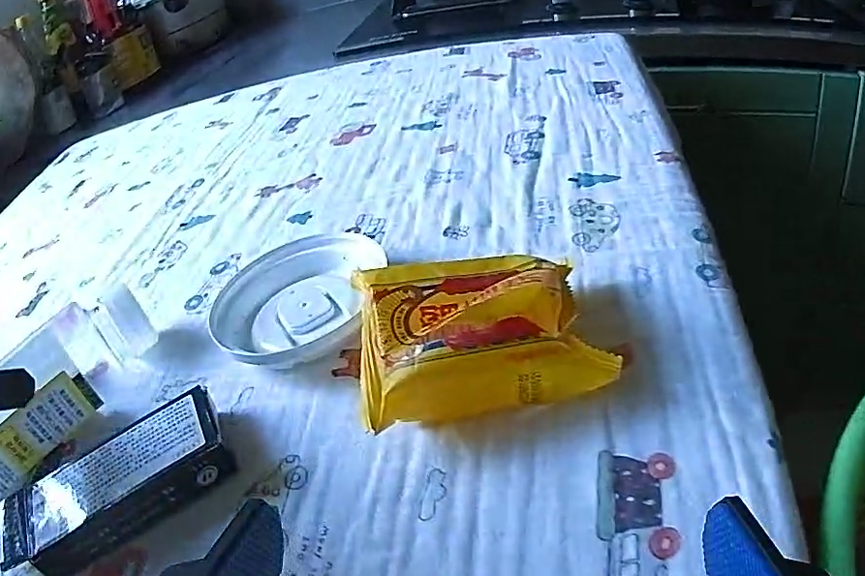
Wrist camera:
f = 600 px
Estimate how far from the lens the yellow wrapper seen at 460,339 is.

209 mm.

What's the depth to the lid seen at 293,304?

290 mm.

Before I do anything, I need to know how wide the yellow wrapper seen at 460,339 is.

82 mm.

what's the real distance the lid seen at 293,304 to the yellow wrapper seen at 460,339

121 mm.

